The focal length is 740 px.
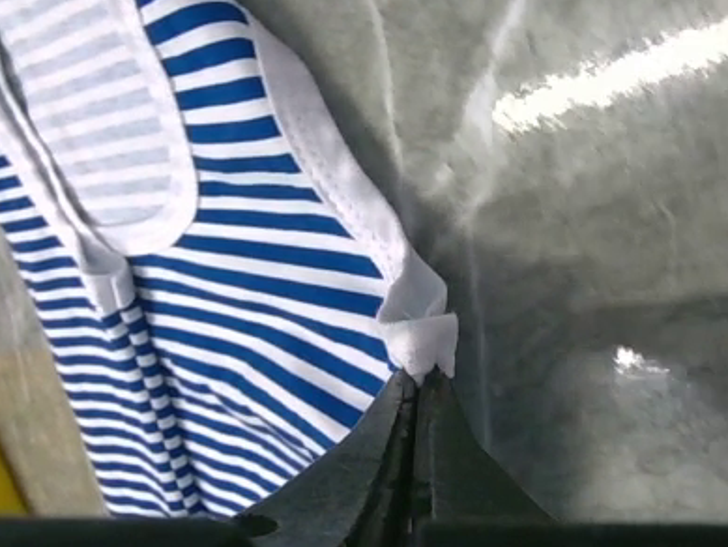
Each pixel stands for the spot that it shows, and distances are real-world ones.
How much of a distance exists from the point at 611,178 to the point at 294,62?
8.6cm

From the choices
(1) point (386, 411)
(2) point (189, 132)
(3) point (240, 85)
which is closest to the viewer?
(1) point (386, 411)

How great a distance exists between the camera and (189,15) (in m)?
0.193

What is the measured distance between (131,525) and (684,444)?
0.422ft

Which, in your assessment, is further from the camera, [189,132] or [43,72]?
[43,72]

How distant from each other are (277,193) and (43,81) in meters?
0.121

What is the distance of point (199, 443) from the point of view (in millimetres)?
293

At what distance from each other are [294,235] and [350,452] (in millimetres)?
106

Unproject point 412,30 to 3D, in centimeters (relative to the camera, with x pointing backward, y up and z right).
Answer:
(-15.7, 5.1, 1.1)

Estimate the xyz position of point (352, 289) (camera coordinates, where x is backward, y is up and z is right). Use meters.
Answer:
(-0.189, -0.004, -0.002)

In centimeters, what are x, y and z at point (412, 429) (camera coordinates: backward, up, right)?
(-11.0, -2.4, 0.7)

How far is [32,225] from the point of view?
0.310 meters

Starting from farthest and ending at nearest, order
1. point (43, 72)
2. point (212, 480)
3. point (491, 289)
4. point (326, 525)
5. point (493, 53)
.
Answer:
point (212, 480) → point (43, 72) → point (491, 289) → point (493, 53) → point (326, 525)

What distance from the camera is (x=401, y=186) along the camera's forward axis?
0.174 metres

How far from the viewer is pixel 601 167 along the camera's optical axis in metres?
0.133

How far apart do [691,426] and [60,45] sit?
22.2 cm

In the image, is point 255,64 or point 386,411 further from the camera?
point 255,64

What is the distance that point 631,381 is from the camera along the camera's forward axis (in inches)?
5.63

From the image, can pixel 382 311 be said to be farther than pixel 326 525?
Yes

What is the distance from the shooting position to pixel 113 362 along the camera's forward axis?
0.976 feet

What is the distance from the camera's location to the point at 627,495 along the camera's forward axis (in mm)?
153

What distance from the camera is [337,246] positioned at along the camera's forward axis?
0.613 feet

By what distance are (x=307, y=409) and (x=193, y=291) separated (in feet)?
0.190
